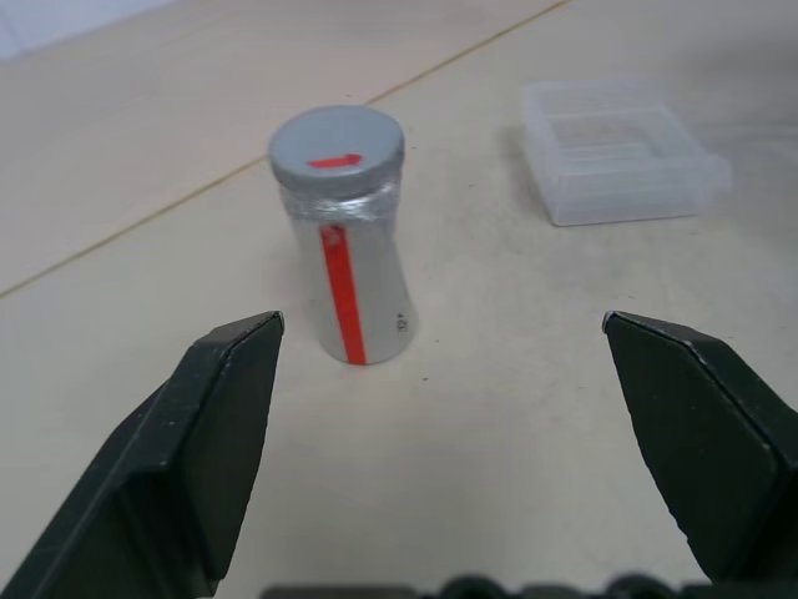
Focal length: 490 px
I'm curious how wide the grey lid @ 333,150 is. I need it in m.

About 0.047m.

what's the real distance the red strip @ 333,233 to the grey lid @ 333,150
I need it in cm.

It's about 2.9cm.

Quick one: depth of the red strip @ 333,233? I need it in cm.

The camera is 17.9cm from the red strip @ 333,233.

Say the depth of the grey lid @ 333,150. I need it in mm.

171mm from the camera.

